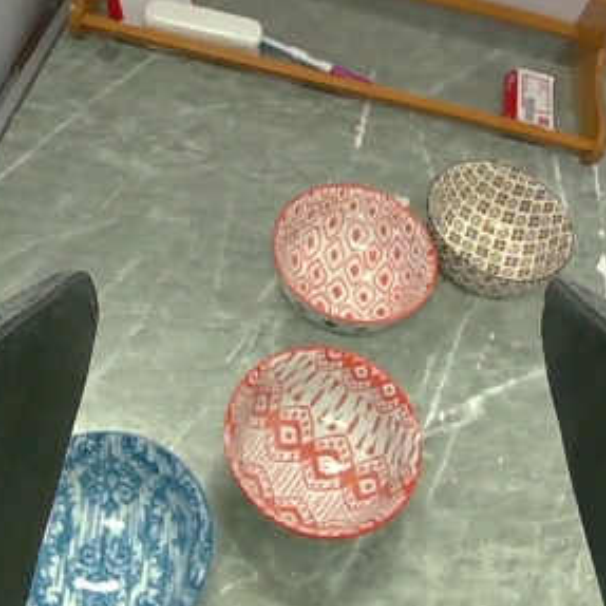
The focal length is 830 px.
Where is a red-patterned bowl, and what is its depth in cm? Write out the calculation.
Location: (355, 256)
Edge pixels: (281, 280), (427, 231)
Size in pixels = √((427 − 281)² + (280 − 231)²) = 154 px
Real size ≈ 11.2 cm
Depth = focal length × real size ÷ size in pixels = 830 × 11.2 ÷ 154 = 60.4 cm
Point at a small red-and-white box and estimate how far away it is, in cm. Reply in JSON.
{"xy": [528, 89], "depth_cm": 78.1}
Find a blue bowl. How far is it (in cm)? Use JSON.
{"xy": [125, 554], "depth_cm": 46.6}
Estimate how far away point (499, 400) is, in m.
0.591
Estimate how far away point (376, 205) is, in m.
0.619
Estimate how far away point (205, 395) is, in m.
0.546
